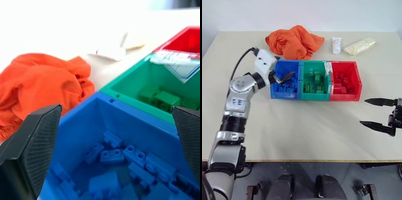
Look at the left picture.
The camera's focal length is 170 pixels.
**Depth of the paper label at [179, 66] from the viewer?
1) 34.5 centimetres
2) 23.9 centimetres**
2) 23.9 centimetres

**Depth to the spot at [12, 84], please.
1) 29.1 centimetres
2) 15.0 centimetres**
1) 29.1 centimetres

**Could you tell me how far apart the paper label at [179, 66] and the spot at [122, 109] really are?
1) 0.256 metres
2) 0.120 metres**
2) 0.120 metres

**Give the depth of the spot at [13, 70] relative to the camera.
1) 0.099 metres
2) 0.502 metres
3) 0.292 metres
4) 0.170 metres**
3) 0.292 metres

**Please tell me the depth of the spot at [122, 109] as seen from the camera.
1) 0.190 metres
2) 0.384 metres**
1) 0.190 metres

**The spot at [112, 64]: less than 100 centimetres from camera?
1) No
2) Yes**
2) Yes

